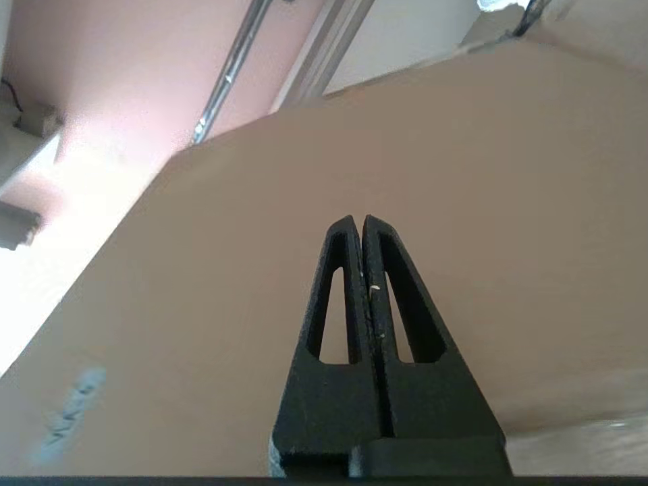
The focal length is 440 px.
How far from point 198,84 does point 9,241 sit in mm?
656

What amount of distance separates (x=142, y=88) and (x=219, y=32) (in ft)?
0.77

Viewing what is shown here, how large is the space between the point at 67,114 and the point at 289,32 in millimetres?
586

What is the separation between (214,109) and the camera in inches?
42.12

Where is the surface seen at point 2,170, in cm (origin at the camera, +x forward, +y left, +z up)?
(85.0, 63.6, 14.3)

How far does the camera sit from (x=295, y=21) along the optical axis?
3.195ft

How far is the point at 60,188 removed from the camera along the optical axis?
119.0 centimetres

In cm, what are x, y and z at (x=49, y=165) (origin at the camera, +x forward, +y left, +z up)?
(114.7, 73.0, 20.5)

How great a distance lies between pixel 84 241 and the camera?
4.250ft

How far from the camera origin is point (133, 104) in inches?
41.97

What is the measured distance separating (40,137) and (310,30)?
2.179ft

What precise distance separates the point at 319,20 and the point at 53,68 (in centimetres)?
62.4

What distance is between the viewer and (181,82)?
104.2 centimetres

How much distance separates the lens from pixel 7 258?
4.304 feet

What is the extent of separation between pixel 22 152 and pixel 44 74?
0.22m

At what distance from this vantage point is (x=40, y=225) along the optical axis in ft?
4.10

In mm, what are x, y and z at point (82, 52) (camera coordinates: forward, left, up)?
(984, 550, 433)

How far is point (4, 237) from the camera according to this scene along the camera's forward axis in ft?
3.74
